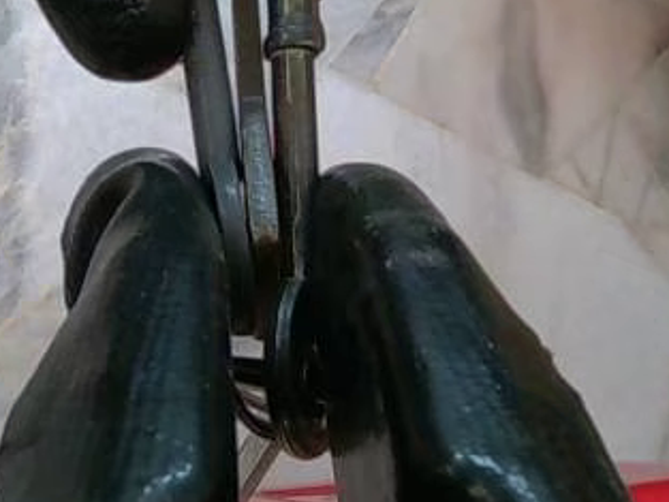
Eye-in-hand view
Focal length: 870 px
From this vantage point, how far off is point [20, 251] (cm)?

Estimated at 82.0 cm.

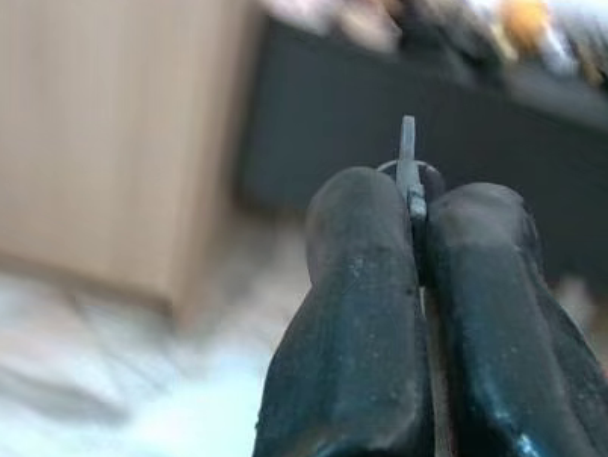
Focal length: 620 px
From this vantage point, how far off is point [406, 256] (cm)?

Estimated at 7.2 cm.

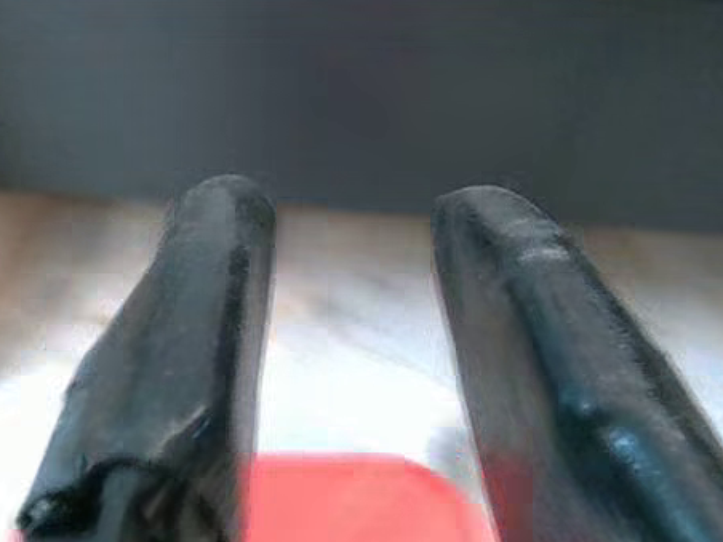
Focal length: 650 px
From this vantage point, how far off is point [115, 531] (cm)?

Estimated at 6.1 cm.

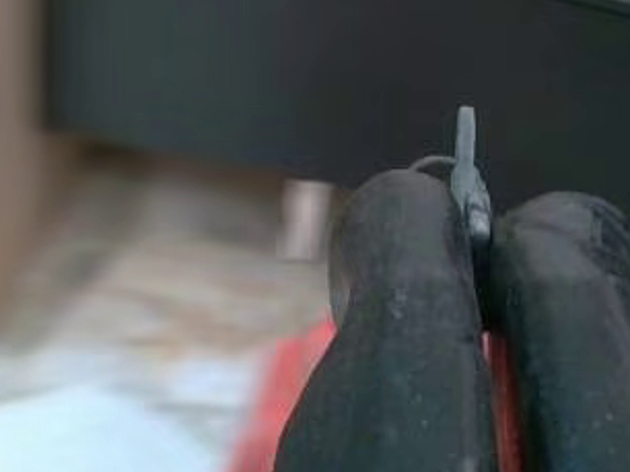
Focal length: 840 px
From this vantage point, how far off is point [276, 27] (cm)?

Estimated at 97.6 cm.

